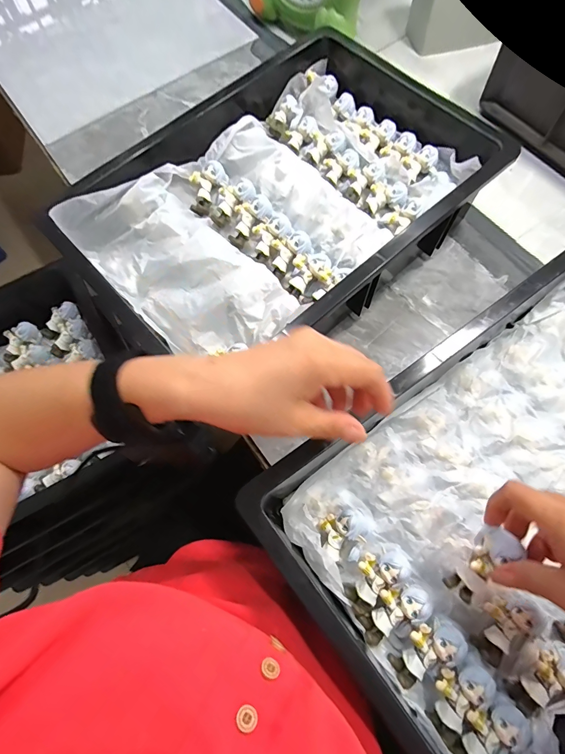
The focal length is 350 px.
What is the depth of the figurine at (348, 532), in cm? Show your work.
Edges: (322, 548), (363, 514)
Physical size ≈ 4.7 cm
Size in the image = √((363 − 322)² + (548 − 514)²) = 53 px
Distance from the camera = focal length × physical size / size in the image = 350 × 4.7 / 53 = 31.0 cm
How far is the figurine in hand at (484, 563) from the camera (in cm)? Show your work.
Edges: (510, 532), (461, 598)
Physical size ≈ 6.1 cm
Size in the image = √((510 − 461)² + (598 − 532)²) = 82 px
Distance from the camera = focal length × physical size / size in the image = 350 × 6.1 / 82 = 26.0 cm
